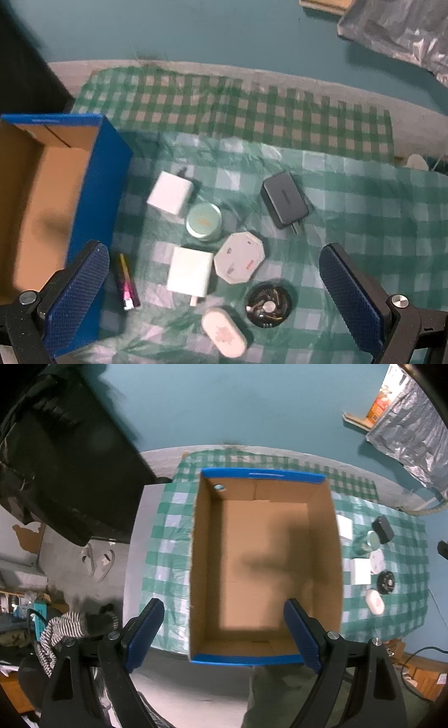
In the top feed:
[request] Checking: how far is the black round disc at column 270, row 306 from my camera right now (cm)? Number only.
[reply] 29.1
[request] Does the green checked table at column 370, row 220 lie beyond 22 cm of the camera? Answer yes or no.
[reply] Yes.
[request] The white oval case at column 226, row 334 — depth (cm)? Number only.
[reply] 28.3
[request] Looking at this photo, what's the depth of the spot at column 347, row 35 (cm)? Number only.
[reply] 47.4
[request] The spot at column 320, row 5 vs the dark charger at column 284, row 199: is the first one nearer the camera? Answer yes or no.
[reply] No.
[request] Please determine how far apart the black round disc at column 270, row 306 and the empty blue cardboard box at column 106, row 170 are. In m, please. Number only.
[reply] 0.277
